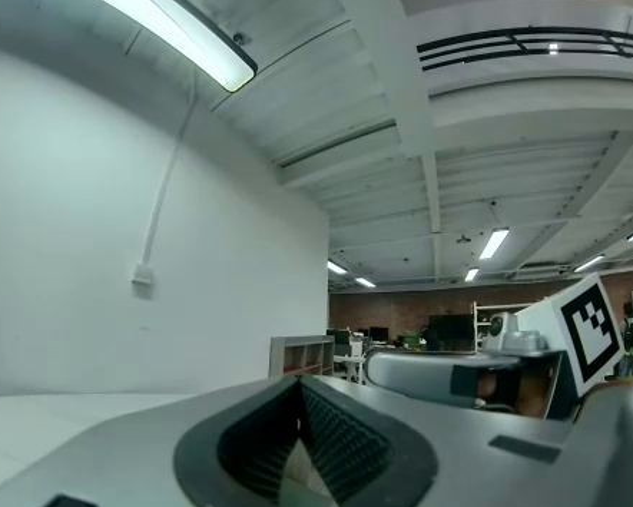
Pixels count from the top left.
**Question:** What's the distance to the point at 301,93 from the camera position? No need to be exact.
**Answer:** ~129 centimeters.

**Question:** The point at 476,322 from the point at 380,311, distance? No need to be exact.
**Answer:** ~251 centimeters.

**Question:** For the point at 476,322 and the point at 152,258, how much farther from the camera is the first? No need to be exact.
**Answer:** ~377 centimeters.

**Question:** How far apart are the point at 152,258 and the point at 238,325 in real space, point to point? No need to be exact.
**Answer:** ~69 centimeters.

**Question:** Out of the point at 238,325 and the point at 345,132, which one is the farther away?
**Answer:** The point at 345,132.

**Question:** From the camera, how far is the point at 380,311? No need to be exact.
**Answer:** ~530 centimeters.

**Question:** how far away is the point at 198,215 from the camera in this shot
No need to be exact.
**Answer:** ~118 centimeters.

